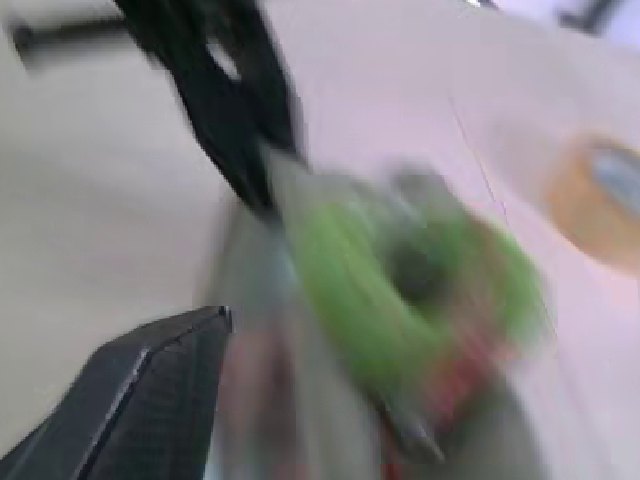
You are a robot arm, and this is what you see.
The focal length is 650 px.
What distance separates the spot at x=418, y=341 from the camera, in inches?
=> The spot at x=418, y=341 lies at roughly 6.5 in from the camera.
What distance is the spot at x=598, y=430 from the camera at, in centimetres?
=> The spot at x=598, y=430 has a depth from the camera of 36.8 cm.
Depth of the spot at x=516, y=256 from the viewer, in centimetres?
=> Relative to the camera, the spot at x=516, y=256 sits at a depth of 19.0 cm.
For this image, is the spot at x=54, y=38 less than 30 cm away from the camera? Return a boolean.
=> true
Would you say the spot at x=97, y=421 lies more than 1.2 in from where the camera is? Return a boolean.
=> true
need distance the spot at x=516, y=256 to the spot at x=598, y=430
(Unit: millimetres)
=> Measured point to point, the spot at x=516, y=256 and the spot at x=598, y=430 are 235 mm apart.
